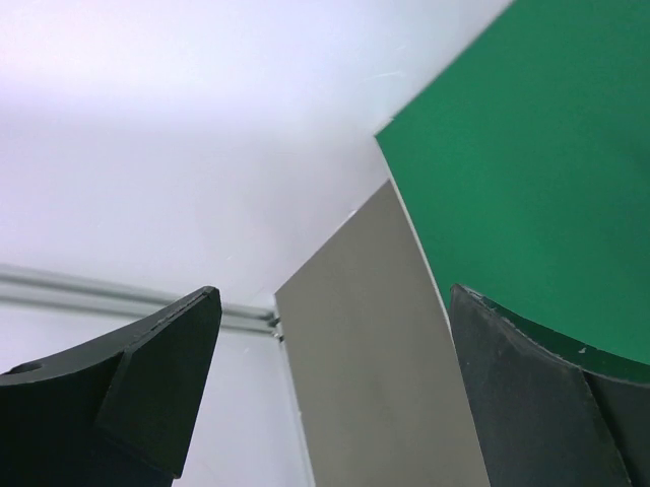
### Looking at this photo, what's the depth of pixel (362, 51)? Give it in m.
0.331 m

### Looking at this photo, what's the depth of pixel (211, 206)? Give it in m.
0.418 m

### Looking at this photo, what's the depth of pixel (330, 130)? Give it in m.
0.383 m

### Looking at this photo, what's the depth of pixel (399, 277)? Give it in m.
0.407 m

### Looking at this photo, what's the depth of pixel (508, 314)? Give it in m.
0.111 m

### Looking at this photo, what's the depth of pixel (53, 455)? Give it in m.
0.064 m

